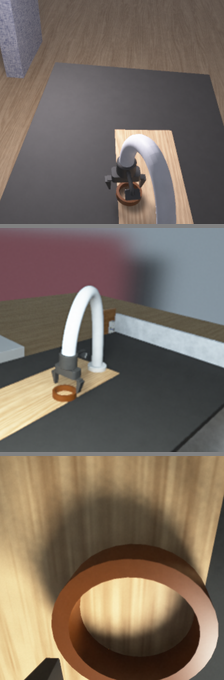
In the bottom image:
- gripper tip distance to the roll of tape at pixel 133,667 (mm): 49
